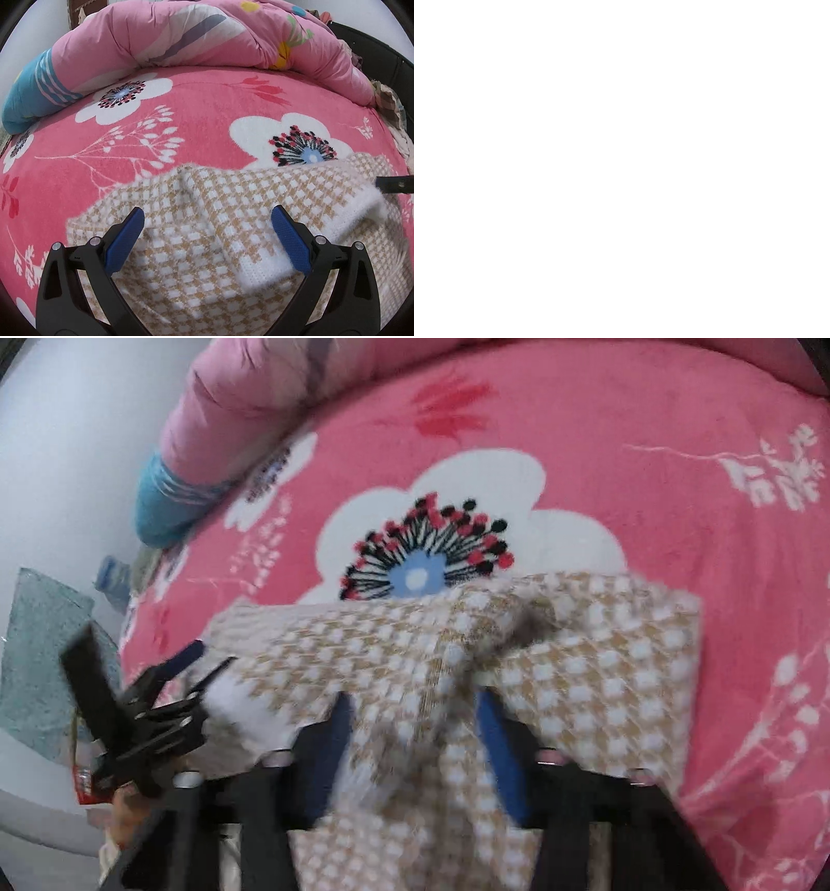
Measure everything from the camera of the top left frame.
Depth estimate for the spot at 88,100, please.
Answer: Roughly 32.3 cm from the viewpoint.
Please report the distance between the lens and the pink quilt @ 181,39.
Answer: Close to 31.1 cm.
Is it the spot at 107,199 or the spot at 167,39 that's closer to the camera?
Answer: The spot at 107,199.
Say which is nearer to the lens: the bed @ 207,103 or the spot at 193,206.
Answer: The spot at 193,206 is closer to the camera.
